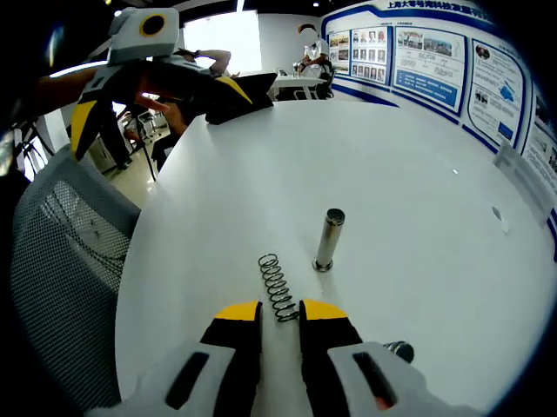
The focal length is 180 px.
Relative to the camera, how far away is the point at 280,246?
15.8 cm

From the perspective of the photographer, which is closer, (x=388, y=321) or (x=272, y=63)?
(x=388, y=321)

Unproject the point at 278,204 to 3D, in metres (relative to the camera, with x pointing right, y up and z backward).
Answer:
(-0.004, 0.011, -0.196)

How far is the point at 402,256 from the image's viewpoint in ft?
0.462

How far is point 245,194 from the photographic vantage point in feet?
0.692

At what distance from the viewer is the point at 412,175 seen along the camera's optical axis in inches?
9.13

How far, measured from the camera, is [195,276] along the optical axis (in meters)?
0.138

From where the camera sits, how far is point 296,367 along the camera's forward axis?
8.8 centimetres

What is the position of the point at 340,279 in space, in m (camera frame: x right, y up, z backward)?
(0.046, -0.050, -0.133)

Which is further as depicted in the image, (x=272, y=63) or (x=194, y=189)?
(x=272, y=63)

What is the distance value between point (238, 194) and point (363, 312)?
178mm

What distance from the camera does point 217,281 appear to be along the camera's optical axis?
0.135 m

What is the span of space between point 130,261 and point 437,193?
0.412m

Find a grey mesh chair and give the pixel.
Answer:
[61,261]

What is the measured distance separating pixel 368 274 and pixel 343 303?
34 mm

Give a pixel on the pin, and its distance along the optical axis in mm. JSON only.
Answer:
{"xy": [328, 239], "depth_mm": 111}

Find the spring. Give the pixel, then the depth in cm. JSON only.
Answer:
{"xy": [277, 287], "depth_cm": 12.8}

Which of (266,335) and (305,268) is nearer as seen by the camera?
(266,335)

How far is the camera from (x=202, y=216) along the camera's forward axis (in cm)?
18.8

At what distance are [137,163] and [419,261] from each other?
3.302 meters
